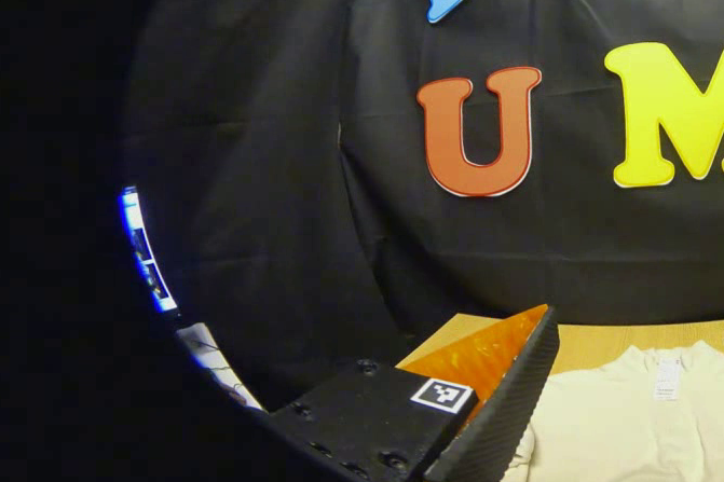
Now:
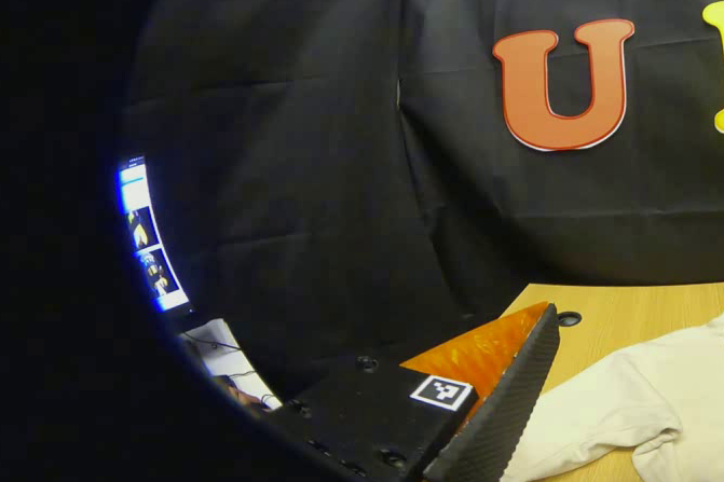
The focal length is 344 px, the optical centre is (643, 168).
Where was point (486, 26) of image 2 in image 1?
[413, 70]
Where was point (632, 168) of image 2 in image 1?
[537, 216]
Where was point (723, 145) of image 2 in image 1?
[624, 197]
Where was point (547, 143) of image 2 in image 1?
[463, 189]
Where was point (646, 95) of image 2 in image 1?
[552, 145]
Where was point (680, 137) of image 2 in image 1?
[582, 188]
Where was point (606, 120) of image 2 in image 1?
[514, 169]
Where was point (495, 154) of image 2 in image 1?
[419, 196]
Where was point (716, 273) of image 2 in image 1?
[625, 318]
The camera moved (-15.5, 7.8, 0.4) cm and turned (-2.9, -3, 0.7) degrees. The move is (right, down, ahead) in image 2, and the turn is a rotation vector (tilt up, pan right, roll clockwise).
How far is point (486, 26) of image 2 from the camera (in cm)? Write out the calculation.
In image 1: (413, 70)
Lens distortion: too large to triangulate
Estimated depth ≈ 66.9 cm
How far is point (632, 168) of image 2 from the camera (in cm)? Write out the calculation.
In image 1: (537, 216)
Lens distortion: too large to triangulate
Estimated depth ≈ 67.3 cm
